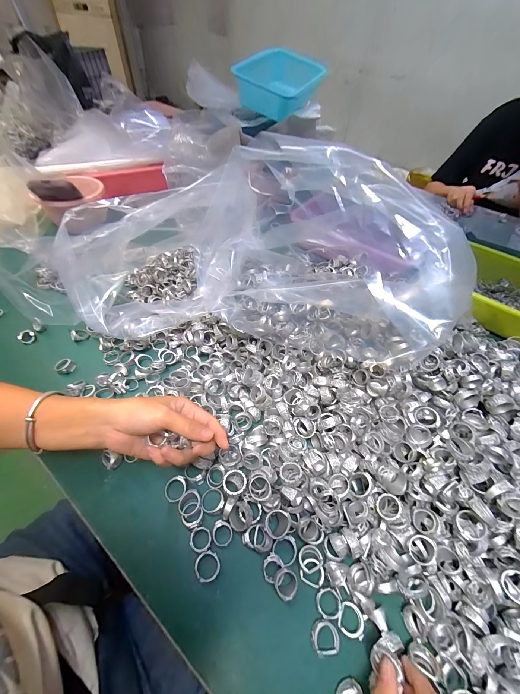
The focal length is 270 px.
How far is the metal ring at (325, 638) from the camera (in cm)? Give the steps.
Endpoints: (323, 619), (323, 657)
Physical span ≈ 3.4 cm
Span in the image = 657 − 619 = 38 px
Distance from the camera = focal length × physical span ÷ span in the image = 270 × 3.4 ÷ 38 = 24.2 cm
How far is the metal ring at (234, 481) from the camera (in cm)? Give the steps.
Endpoints: (234, 469), (234, 496)
Physical span ≈ 3.0 cm
Span in the image = 496 − 469 = 27 px
Distance from the camera = focal length × physical span ÷ span in the image = 270 × 3.0 ÷ 27 = 30.0 cm
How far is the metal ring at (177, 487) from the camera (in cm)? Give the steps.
Endpoints: (175, 475), (175, 503)
Physical span ≈ 3.1 cm
Span in the image = 503 − 475 = 28 px
Distance from the camera = focal length × physical span ÷ span in the image = 270 × 3.1 ÷ 28 = 29.9 cm
